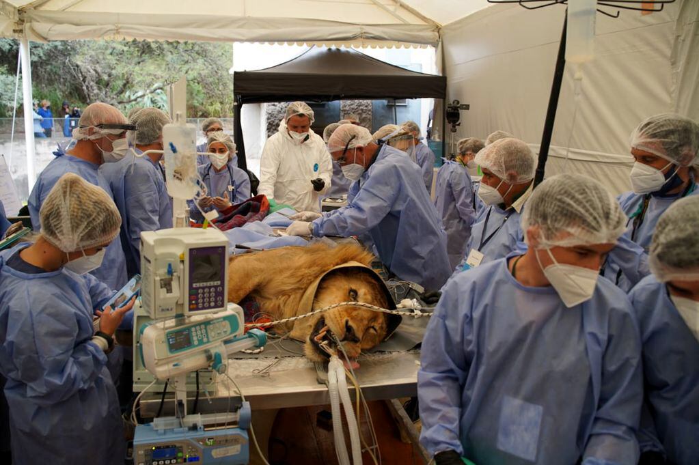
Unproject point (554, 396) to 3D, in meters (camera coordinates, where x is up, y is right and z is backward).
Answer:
(-0.51, 0.64, -1.71)

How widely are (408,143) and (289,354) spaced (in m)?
4.72

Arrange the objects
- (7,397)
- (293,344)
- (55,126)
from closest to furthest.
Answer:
1. (7,397)
2. (293,344)
3. (55,126)

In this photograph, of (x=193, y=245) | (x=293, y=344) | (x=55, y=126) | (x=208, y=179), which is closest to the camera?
(x=193, y=245)

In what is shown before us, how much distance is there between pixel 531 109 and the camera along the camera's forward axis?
6.23 metres

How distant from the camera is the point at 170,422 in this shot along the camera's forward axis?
73.0 inches

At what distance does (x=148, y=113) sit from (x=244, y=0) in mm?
5002

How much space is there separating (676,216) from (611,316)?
352mm

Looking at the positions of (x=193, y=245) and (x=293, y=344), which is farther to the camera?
(x=293, y=344)

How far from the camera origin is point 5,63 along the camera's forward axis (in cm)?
967

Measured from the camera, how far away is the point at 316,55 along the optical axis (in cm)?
807

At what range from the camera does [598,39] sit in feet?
16.3

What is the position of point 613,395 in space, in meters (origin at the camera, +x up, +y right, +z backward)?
(-0.50, 0.81, -1.69)

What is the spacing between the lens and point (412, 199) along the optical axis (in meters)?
3.79

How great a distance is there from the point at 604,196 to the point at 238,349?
1309 mm

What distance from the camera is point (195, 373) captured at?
2.05 meters

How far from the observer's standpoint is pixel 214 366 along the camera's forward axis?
5.93 feet

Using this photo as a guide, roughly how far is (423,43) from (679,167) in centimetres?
660

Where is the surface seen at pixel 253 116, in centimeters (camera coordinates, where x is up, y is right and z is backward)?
(202, -168, -957)

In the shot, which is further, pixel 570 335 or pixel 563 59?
pixel 563 59

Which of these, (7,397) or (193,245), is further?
(7,397)

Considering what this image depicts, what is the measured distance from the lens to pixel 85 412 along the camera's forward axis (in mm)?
2172

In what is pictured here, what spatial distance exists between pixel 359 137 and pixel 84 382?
2511 mm
